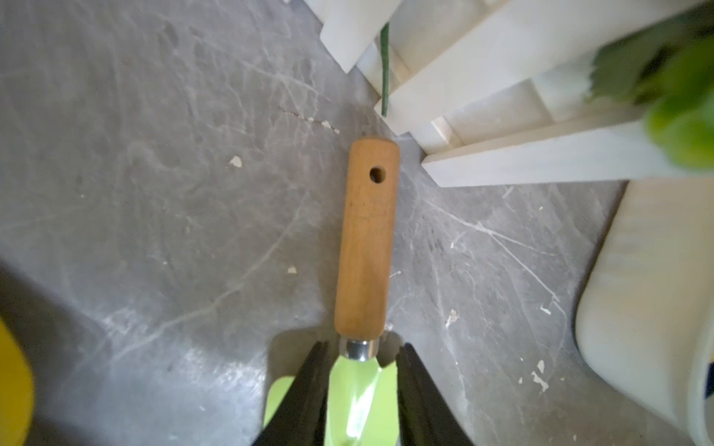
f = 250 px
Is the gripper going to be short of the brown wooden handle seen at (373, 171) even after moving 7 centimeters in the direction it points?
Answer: No.
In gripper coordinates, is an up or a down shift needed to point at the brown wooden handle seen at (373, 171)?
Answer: Up.
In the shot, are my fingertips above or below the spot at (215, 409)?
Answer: Above.
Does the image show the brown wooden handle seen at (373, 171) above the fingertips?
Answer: Yes.
